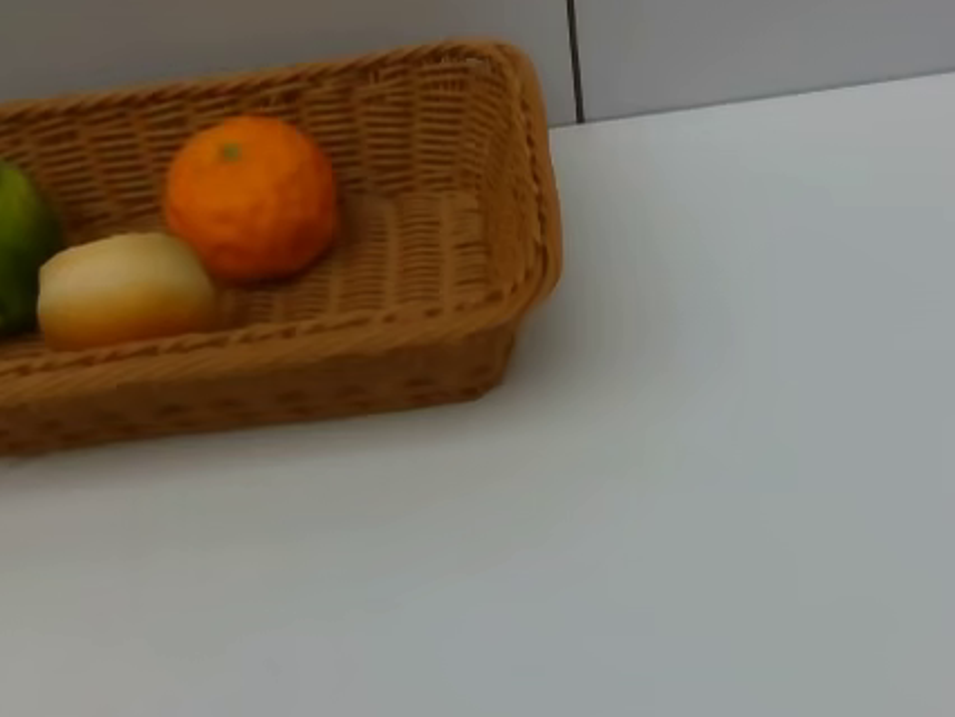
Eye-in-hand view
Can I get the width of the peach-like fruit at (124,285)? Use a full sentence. The peach-like fruit at (124,285) is approximately 3.9cm in width.
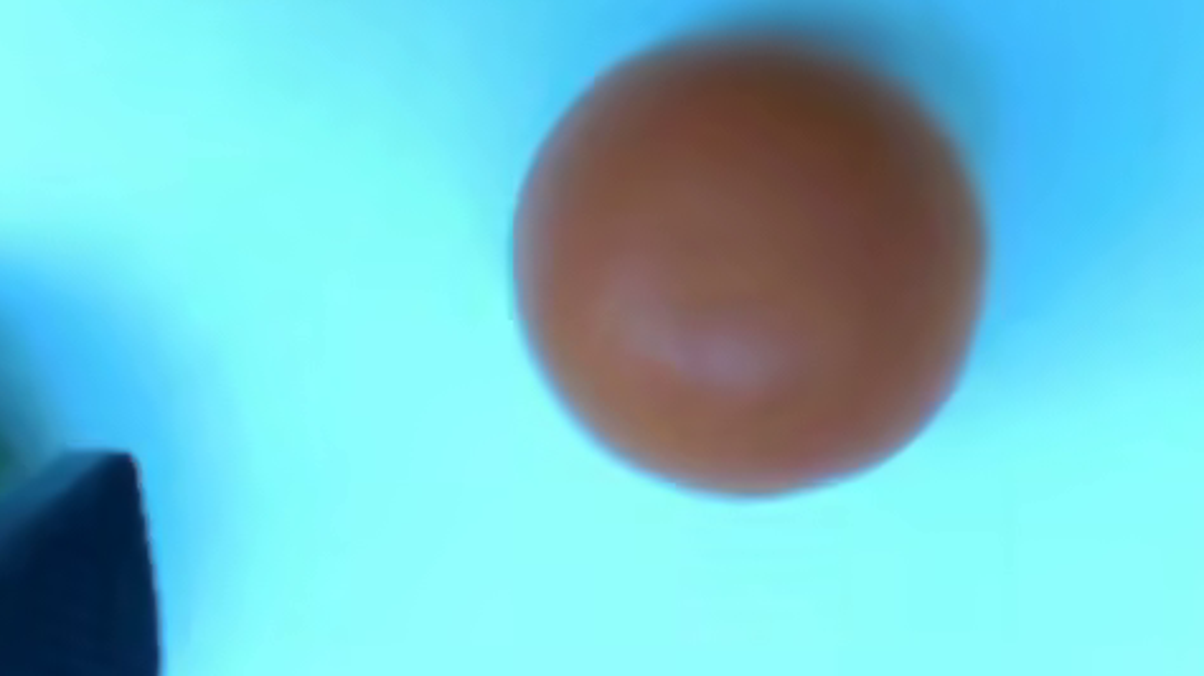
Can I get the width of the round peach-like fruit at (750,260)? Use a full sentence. The round peach-like fruit at (750,260) is approximately 6.4cm in width.
